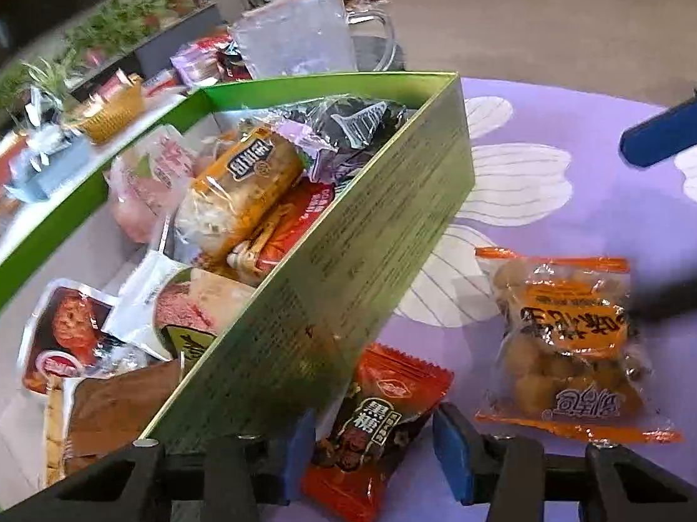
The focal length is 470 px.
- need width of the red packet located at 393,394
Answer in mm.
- ~27 mm
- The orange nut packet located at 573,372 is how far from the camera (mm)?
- ~144 mm
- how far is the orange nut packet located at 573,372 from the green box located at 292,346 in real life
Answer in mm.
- ~94 mm
